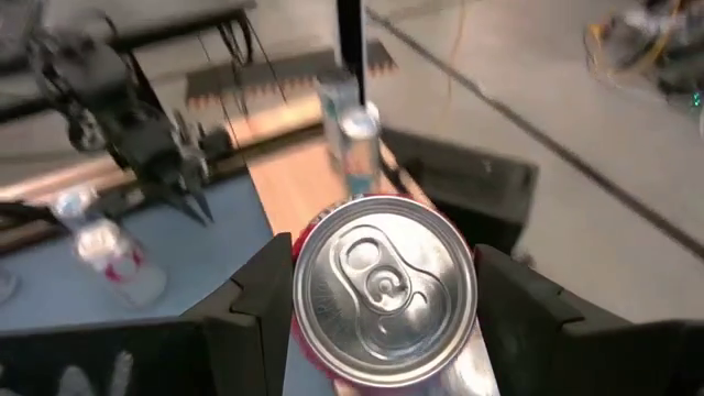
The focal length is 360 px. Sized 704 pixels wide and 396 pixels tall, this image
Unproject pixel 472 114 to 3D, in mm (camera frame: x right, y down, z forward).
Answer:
(701, -514, 2151)

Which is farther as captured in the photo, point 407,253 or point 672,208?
point 672,208

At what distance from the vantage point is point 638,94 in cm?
220.3

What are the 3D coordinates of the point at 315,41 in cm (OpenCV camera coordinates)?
(-32.3, -123.6, 276.6)

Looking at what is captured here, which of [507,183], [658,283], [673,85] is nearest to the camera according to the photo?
[507,183]

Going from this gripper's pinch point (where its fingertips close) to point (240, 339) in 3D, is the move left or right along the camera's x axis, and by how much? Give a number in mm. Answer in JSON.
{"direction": "left", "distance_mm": 29}

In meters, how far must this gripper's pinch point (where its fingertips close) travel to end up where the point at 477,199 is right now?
0.905

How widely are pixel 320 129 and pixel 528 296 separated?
0.678 meters

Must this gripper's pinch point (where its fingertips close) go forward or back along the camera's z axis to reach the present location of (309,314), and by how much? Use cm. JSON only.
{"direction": "back", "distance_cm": 1.8}

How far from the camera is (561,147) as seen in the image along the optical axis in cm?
191.2

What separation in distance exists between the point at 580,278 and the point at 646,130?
1.171 m

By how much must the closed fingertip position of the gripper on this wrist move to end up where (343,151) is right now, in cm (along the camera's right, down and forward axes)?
(-2.8, -8.3, 36.4)

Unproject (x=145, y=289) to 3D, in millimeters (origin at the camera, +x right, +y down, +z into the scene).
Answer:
(-285, 122, 477)

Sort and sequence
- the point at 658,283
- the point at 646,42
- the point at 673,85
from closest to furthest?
1. the point at 658,283
2. the point at 673,85
3. the point at 646,42

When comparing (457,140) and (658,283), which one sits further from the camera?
(457,140)

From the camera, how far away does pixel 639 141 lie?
6.265ft

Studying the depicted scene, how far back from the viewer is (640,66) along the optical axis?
7.823ft

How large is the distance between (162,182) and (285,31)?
9.266 ft

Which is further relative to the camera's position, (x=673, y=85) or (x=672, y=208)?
(x=673, y=85)

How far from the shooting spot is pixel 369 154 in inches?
18.32

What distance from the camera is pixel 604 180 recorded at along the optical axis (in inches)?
68.42

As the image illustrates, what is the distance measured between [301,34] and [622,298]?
106.30 inches

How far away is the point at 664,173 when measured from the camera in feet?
5.722

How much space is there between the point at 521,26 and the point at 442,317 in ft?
11.302

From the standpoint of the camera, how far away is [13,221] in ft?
1.933

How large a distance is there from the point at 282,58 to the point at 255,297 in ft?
9.115

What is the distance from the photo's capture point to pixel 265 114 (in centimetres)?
77.7
